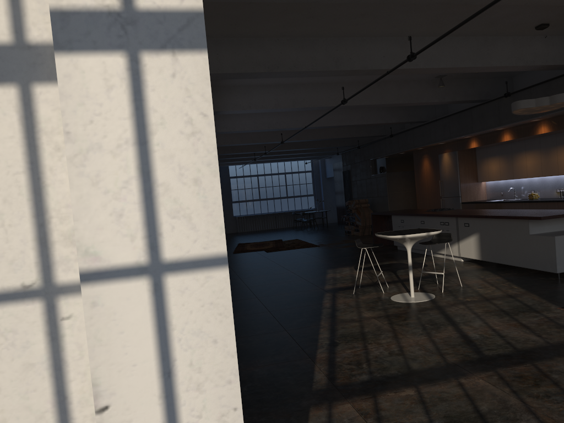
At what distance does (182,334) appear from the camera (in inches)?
55.2

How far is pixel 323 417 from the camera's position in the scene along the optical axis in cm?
347

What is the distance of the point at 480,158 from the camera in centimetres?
1314

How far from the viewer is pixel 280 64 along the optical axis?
23.9ft

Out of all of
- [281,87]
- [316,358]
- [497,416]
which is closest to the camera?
[497,416]

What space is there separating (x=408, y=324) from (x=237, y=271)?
6.28 meters

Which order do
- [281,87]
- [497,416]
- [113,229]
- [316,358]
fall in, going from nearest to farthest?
[113,229], [497,416], [316,358], [281,87]

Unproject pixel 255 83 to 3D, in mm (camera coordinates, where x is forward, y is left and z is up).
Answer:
(10005, 977, 2835)

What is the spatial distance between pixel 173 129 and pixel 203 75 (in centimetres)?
18

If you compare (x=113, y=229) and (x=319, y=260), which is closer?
(x=113, y=229)

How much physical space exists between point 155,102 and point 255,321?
531cm

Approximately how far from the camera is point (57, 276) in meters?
1.44

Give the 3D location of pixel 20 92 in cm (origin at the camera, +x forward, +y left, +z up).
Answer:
(140, 81, 37)

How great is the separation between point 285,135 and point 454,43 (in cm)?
875

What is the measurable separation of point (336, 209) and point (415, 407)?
2206 centimetres

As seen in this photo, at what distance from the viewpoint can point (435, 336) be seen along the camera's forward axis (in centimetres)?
508

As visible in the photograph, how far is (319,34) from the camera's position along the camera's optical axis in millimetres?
7287

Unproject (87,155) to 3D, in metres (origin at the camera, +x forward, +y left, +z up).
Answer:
(1.33, 0.58, 0.18)

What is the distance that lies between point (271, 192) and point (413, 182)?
440 inches

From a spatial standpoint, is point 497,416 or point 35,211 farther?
point 497,416

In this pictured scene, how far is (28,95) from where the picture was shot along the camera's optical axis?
4.62 ft

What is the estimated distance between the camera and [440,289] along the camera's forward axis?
7.36 meters

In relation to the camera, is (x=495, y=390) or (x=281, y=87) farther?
(x=281, y=87)
